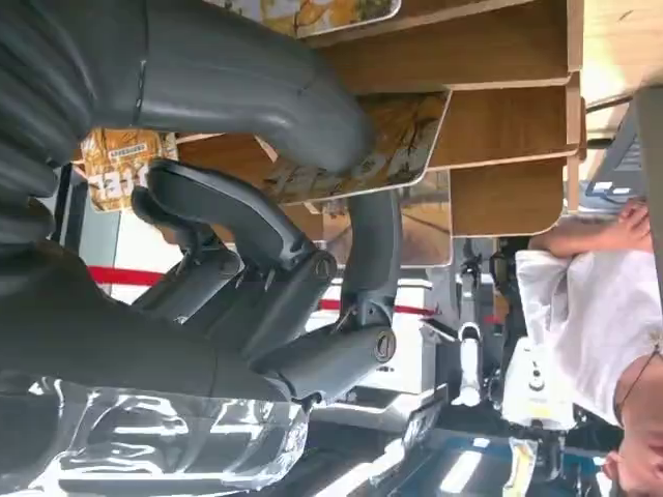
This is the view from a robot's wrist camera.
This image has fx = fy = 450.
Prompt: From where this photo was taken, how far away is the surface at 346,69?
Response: approximately 14.3 cm

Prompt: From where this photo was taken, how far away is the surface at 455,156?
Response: approximately 14.6 cm

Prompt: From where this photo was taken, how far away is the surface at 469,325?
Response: approximately 194.7 cm

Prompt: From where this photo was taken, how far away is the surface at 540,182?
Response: approximately 16.0 cm

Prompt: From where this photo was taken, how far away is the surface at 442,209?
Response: approximately 17.0 cm

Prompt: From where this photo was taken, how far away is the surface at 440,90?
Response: approximately 13.2 cm

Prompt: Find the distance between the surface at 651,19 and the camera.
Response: approximately 24.1 cm

